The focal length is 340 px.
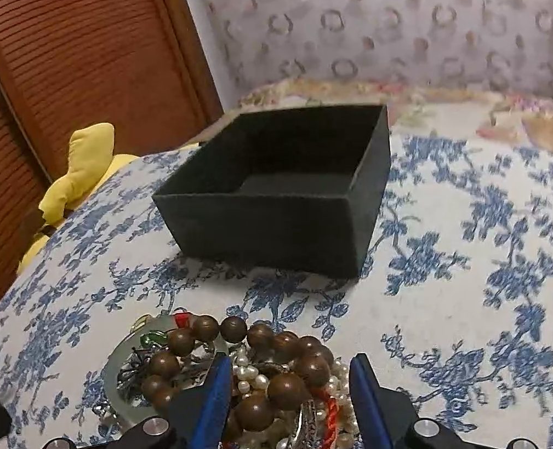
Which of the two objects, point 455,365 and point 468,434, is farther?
point 455,365

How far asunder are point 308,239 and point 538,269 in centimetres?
13.9

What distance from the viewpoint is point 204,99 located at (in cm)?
140.1

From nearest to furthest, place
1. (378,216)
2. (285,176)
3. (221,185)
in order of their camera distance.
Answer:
(378,216), (221,185), (285,176)

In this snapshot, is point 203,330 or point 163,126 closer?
point 203,330

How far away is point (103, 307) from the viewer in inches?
8.95

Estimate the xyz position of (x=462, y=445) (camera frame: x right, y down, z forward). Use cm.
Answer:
(4.5, 5.1, 5.9)

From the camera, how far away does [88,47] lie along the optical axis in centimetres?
82.4

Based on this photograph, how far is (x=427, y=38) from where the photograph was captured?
1590mm

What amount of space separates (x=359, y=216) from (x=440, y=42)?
1.973 m

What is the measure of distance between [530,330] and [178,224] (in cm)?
21.5

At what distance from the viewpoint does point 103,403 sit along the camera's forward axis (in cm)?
15.9

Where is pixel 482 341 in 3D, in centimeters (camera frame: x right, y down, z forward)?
(9.9, 5.3, 13.3)

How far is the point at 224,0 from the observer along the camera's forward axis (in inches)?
72.65

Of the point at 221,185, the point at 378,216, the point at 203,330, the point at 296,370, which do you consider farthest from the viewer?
the point at 221,185

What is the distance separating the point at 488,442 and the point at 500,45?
2090 millimetres

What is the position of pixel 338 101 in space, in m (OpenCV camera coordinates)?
(0.232, -0.487, 1.241)

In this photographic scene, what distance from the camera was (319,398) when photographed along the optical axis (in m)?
0.120

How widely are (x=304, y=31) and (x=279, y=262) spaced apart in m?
2.054

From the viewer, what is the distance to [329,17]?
1.730m

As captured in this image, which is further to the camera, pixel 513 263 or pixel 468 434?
pixel 513 263

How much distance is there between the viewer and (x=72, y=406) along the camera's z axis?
0.533ft

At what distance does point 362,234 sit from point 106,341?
179 millimetres
